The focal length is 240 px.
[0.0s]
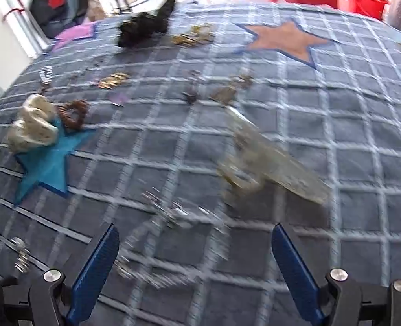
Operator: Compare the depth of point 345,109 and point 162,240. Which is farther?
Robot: point 345,109
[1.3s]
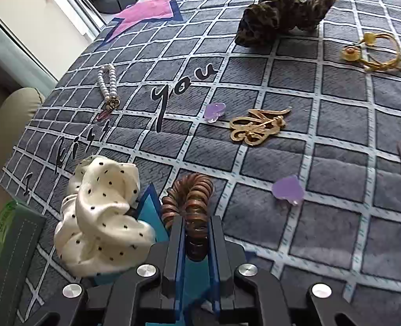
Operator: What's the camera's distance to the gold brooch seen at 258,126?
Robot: 0.162 m
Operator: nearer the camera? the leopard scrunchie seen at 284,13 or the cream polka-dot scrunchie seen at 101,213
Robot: the cream polka-dot scrunchie
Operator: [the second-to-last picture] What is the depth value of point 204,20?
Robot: 0.357 m
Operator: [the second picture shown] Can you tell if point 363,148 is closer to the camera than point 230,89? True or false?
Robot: true
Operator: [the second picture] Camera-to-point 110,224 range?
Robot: 0.121 m
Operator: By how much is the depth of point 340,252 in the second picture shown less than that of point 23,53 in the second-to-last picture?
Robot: 0.839 m
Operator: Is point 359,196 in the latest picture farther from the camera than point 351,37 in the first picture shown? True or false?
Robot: false
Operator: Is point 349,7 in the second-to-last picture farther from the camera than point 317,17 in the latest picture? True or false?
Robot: true
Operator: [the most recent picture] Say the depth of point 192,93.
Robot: 0.204 m
